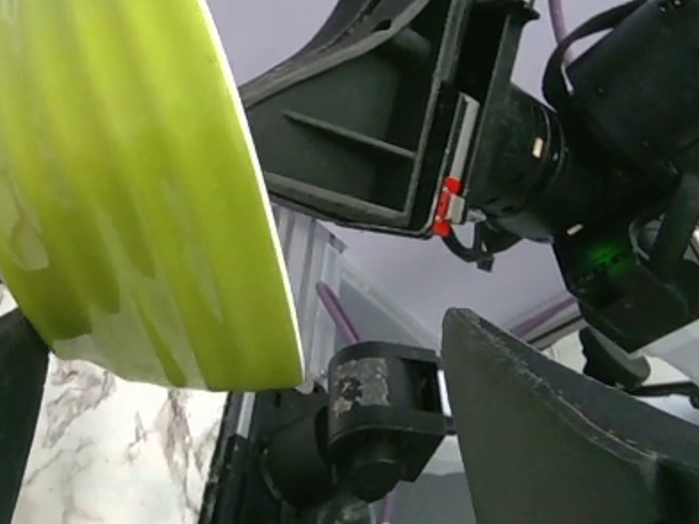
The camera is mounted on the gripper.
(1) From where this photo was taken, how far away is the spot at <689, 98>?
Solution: 28cm
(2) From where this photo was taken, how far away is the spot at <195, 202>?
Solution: 11cm
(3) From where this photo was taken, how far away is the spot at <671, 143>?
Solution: 30cm
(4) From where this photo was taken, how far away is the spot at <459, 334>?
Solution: 14cm
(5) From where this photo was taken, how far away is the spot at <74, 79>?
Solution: 11cm
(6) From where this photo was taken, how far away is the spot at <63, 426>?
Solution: 41cm
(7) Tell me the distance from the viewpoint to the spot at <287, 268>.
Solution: 69cm
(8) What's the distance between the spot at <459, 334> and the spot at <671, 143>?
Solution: 20cm
